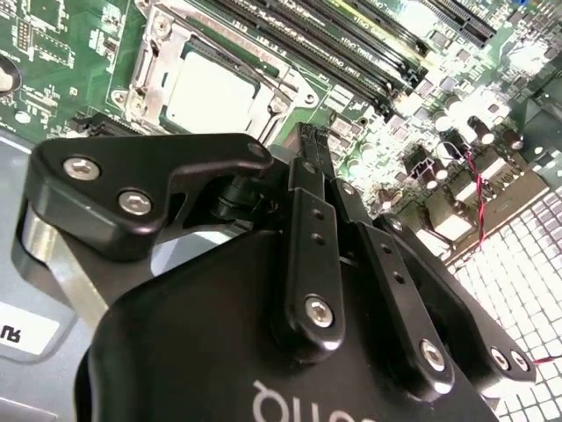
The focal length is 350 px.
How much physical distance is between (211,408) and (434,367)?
46mm

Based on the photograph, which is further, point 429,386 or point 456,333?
point 456,333

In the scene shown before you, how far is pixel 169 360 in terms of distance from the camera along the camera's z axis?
54 millimetres

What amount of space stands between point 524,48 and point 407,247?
0.125 m

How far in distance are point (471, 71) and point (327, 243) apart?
0.141 meters

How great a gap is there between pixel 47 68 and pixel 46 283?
16.7 centimetres

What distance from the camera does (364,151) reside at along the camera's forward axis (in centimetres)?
19.8

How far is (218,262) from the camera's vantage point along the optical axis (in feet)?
0.251

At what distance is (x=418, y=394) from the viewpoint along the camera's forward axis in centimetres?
7.0

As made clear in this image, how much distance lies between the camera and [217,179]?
0.364 ft

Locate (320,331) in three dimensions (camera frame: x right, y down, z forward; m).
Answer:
(0.008, 0.023, 0.065)

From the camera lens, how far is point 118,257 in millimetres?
74

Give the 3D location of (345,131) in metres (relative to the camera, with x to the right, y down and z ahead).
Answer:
(0.037, -0.043, 0.193)

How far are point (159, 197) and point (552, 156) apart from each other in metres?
0.185

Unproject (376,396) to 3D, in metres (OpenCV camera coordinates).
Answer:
(0.019, 0.036, 0.067)

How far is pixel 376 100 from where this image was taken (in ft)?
0.599

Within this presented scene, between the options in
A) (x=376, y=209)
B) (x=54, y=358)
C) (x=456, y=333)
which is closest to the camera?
(x=456, y=333)

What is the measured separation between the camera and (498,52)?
166mm

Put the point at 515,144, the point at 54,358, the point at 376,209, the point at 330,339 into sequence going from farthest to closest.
the point at 376,209 → the point at 515,144 → the point at 54,358 → the point at 330,339

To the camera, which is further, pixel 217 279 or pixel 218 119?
pixel 218 119

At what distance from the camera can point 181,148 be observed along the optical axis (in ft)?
0.322

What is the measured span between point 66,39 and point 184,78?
68 mm

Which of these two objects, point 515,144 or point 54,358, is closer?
point 54,358
